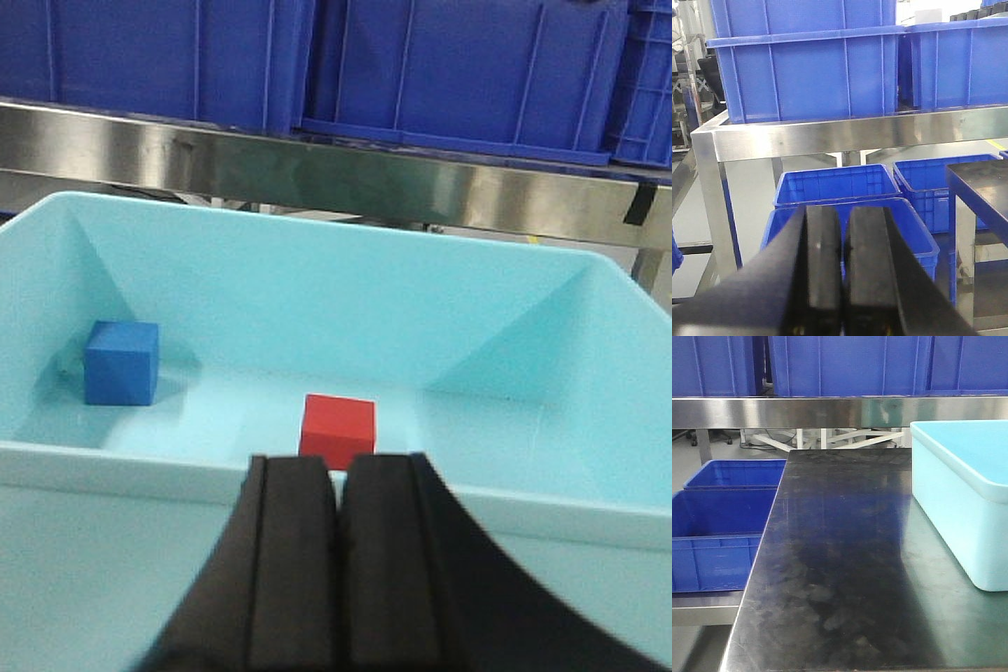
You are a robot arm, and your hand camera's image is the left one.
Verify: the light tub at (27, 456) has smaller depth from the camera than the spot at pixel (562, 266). Yep.
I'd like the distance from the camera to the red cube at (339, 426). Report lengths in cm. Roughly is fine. 32 centimetres.
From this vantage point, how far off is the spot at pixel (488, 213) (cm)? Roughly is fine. 62 centimetres.
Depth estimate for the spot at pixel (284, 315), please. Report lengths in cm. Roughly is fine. 41 centimetres.
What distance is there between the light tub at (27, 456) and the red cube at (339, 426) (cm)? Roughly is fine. 16 centimetres.
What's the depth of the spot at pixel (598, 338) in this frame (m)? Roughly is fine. 0.38 metres.
